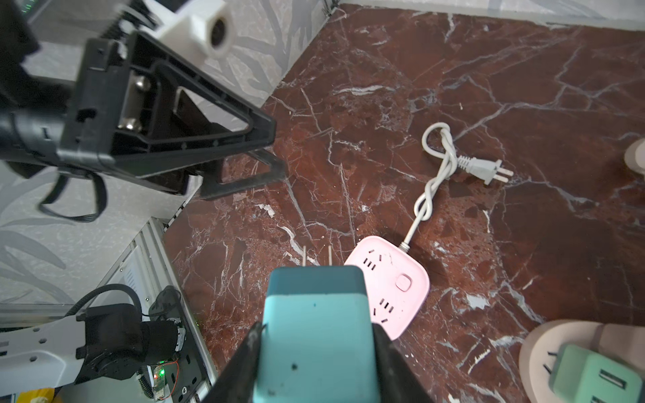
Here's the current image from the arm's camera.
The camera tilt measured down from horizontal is 57 degrees.
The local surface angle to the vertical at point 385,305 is 89 degrees.
